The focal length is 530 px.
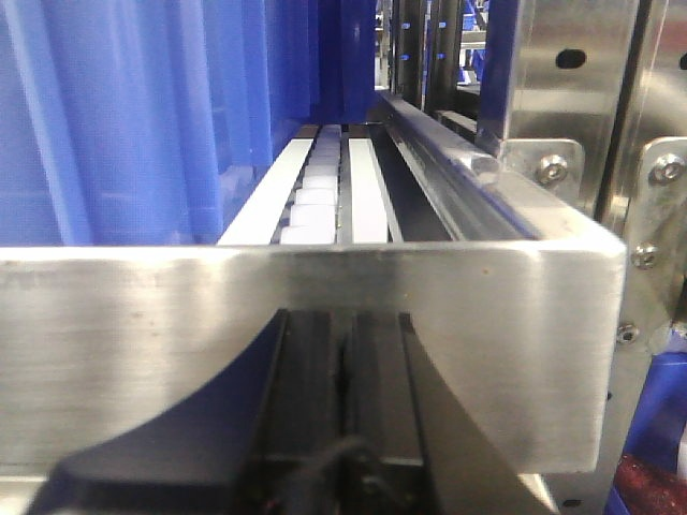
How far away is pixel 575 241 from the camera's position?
0.480ft

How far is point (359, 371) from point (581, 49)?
20.6 centimetres

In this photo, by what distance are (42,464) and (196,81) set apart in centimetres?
13.1

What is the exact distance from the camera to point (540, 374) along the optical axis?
0.153 meters

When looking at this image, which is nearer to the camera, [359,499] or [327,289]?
[359,499]

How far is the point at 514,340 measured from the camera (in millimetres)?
148

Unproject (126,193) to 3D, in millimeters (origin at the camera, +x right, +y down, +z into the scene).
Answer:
(-66, -13, 172)

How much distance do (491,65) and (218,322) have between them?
18.8 centimetres

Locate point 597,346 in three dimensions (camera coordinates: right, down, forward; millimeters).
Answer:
(76, 32, 153)

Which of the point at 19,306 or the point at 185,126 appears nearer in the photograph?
the point at 19,306

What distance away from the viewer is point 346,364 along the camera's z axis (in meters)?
0.097

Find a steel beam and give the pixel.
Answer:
[322,310]

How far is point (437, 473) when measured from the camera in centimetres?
6.4

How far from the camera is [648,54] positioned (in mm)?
244

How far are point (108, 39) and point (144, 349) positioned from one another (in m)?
0.088

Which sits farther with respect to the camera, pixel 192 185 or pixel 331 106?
pixel 331 106

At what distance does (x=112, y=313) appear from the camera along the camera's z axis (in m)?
0.143

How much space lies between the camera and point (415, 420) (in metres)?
0.075
